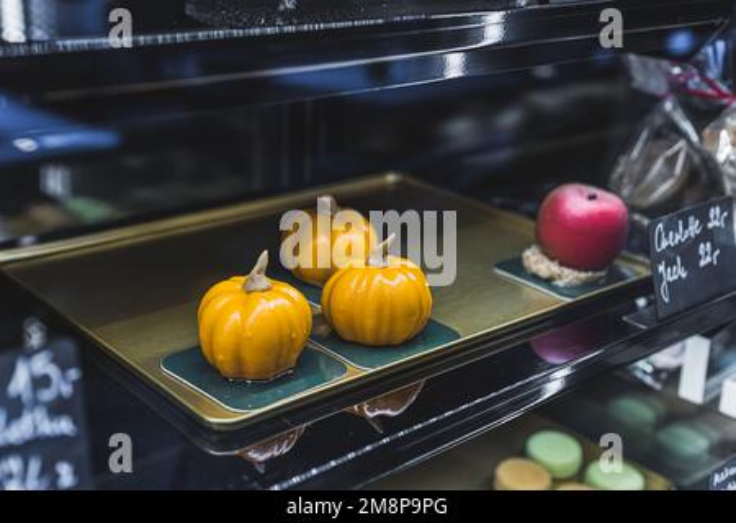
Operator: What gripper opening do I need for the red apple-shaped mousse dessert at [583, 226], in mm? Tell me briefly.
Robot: 62 mm or so.
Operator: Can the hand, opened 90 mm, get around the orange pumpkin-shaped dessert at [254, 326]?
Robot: Yes
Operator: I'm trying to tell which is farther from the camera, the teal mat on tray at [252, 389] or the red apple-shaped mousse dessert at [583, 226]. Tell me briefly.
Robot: The red apple-shaped mousse dessert, I'd say.
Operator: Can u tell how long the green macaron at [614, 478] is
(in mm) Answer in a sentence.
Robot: It comes to about 43 mm.
